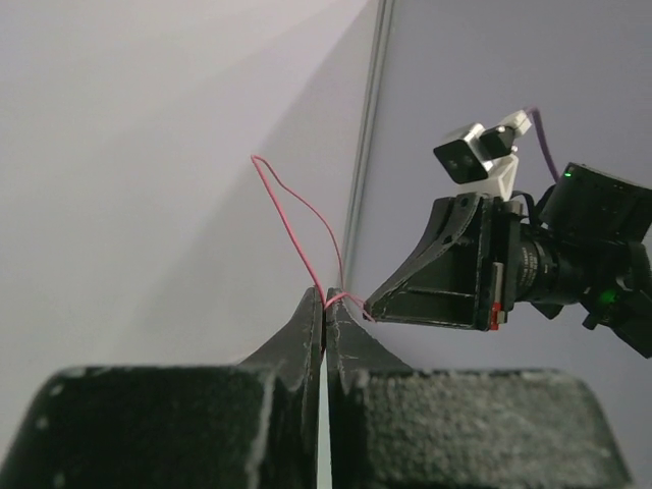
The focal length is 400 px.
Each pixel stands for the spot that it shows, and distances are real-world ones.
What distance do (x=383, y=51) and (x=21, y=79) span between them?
0.748 meters

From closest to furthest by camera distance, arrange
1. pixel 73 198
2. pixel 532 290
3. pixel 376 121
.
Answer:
pixel 532 290
pixel 73 198
pixel 376 121

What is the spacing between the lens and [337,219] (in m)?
1.099

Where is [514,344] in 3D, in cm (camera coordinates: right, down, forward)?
(40.4, 21.2, 86.1)

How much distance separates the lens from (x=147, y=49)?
633 mm

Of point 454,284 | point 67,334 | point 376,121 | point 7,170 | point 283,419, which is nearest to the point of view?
point 283,419

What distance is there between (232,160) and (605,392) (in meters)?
0.856

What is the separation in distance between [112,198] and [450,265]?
604mm

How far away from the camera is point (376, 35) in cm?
96.0

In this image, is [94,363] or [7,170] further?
[94,363]

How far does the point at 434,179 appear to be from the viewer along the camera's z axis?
93.4cm

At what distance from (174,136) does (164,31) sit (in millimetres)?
168

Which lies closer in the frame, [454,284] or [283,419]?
[283,419]

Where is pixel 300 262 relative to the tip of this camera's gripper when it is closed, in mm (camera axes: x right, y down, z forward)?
(-76, 21, 907)

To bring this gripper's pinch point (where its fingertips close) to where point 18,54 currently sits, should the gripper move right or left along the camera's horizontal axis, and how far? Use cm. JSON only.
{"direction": "left", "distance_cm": 41.5}

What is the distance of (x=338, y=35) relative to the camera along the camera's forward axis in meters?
0.885

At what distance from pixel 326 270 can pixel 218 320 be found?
0.346 metres

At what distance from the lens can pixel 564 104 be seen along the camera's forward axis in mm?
713

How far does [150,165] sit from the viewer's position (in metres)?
0.701

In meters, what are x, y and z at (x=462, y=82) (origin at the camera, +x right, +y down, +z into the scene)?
(0.283, -0.353, 0.844)

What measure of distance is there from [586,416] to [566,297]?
36.0 cm

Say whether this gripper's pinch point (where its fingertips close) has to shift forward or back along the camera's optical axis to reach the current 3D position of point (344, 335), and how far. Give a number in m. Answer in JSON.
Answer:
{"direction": "back", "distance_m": 0.054}

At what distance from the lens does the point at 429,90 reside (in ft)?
2.962

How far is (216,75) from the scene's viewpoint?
28.63 inches

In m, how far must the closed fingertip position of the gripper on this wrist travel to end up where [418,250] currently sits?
0.188

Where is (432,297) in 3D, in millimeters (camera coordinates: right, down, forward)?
(76, 37, 294)

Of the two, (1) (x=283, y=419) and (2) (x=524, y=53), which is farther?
(2) (x=524, y=53)
